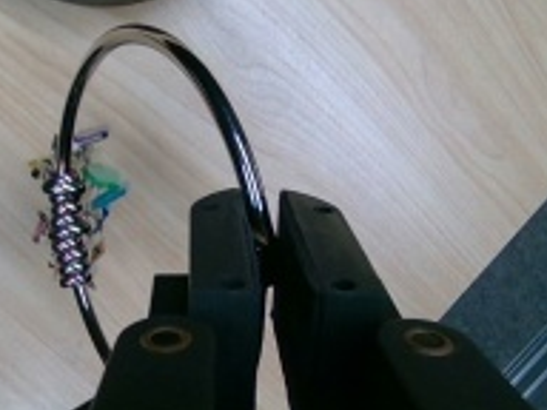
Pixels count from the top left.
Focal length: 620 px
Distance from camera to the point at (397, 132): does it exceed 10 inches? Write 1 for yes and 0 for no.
1
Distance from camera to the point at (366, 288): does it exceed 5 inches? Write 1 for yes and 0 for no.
0
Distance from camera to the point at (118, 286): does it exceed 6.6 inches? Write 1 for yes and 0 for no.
1
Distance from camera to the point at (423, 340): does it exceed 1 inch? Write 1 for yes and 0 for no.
1
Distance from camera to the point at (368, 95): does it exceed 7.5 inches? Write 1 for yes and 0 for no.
1
